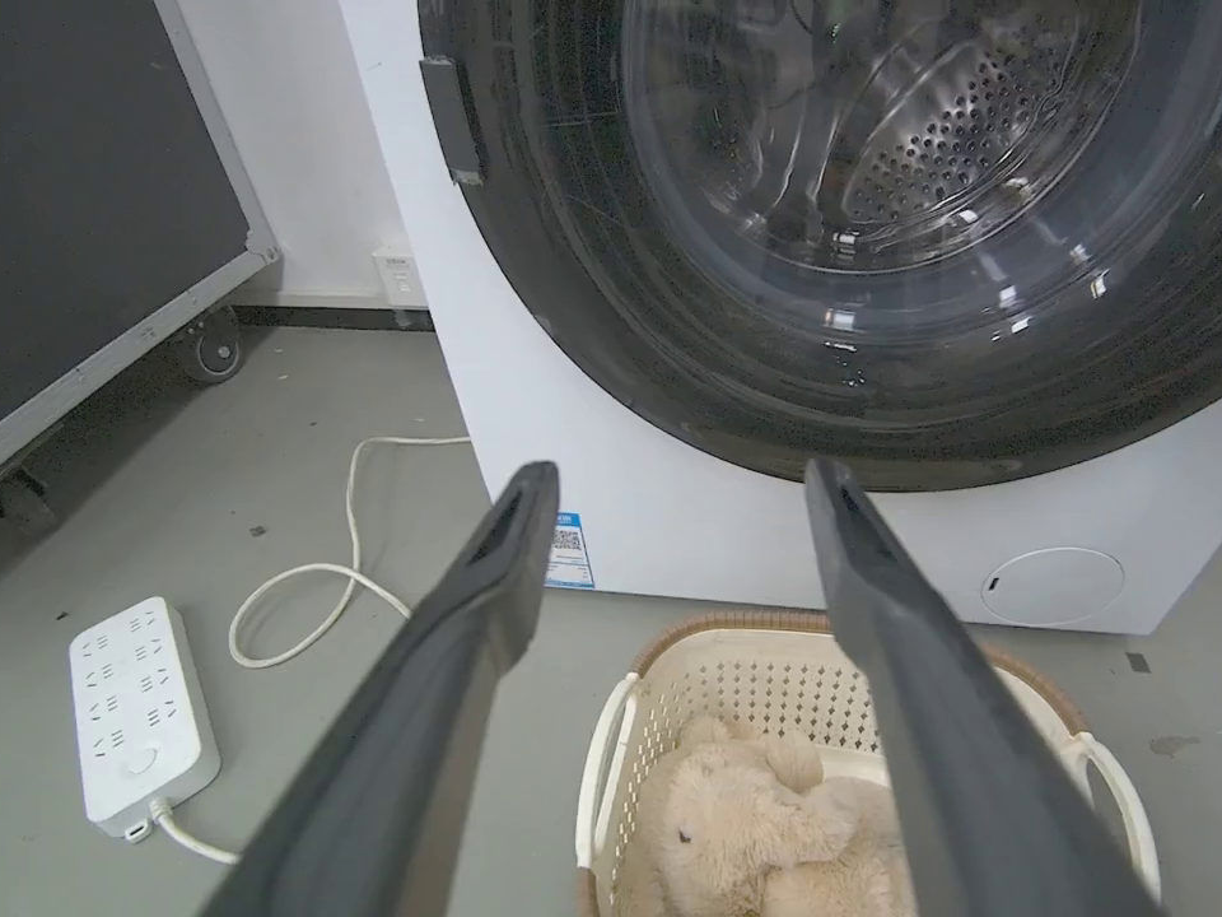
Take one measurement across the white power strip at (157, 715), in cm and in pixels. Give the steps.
Actual span ~ 11.1 cm
Endpoints: (78, 737), (202, 703)
Apparent span = sqrt((202 - 78)**2 + (737 - 703)**2) = 129 px
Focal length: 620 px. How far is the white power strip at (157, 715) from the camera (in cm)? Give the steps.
Distance from the camera = focal length * actual span / apparent span = 620 * 11.1 / 129 = 53.3 cm
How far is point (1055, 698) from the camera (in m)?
0.39
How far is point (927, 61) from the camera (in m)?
0.34
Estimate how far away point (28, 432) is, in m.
0.69
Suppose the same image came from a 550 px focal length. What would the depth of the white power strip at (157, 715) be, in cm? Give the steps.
Distance from the camera = focal length * actual span / apparent span = 550 * 11.1 / 129 = 47.3 cm
